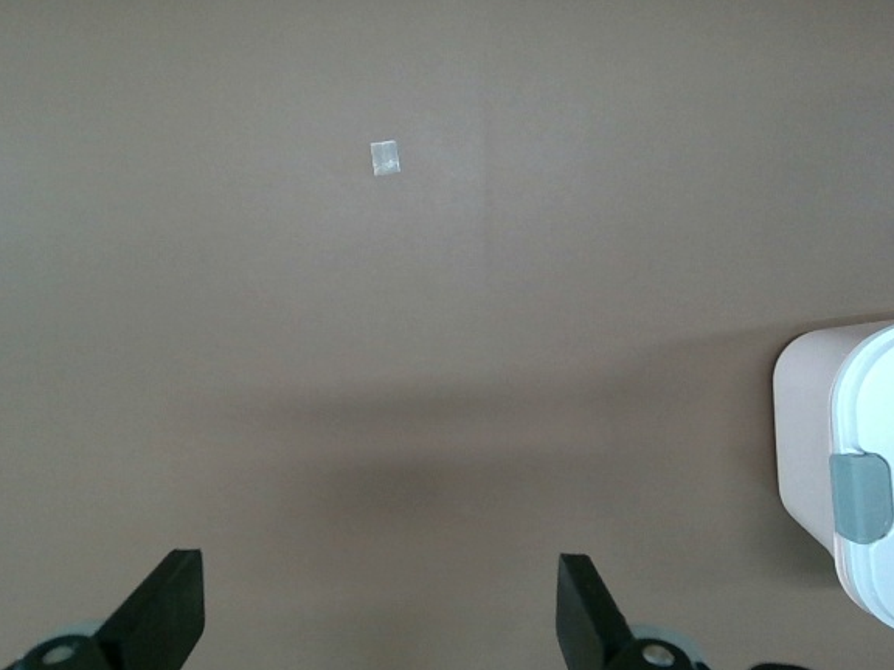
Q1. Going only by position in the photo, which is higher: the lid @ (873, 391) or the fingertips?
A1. the lid @ (873, 391)

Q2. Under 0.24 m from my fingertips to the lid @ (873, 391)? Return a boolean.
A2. false

